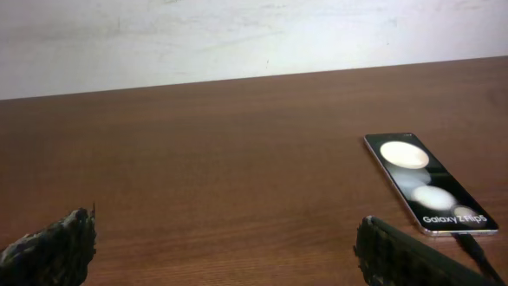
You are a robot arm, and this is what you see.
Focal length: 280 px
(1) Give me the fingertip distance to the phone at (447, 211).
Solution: ~30.6 centimeters
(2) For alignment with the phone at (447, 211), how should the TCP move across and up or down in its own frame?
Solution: 22.8 centimeters right, 13.3 centimeters down
